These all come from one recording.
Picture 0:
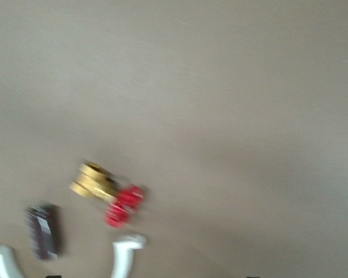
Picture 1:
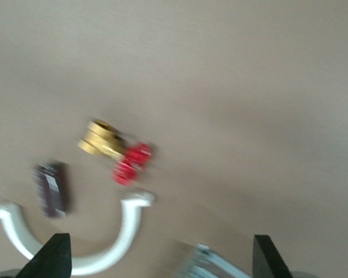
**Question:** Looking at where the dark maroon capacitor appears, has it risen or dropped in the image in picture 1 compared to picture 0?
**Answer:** risen

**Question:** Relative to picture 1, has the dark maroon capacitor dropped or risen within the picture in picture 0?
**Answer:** dropped

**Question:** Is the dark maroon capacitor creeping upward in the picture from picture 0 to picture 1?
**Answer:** yes

